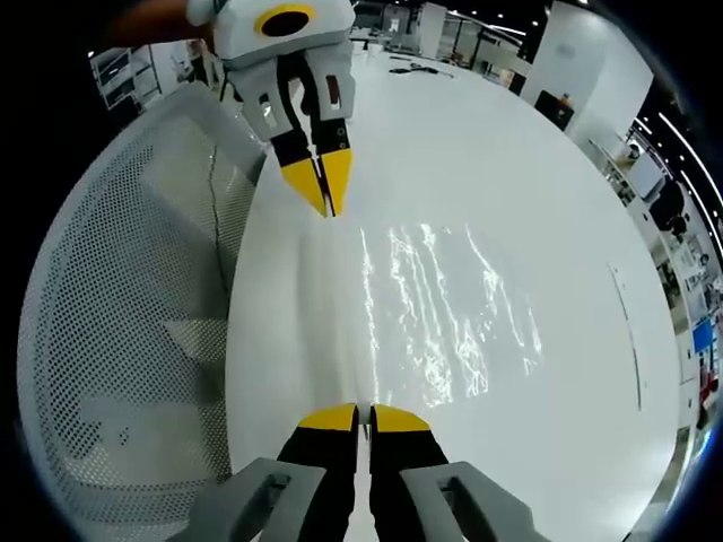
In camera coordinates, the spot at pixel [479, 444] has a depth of 14.6 centimeters.
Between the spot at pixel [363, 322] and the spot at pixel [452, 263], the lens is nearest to the spot at pixel [363, 322].
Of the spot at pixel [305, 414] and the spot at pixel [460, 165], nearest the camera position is the spot at pixel [305, 414].
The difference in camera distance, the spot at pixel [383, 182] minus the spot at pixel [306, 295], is 6.7 centimeters.
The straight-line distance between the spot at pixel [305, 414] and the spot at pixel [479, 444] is 14.1 centimeters.
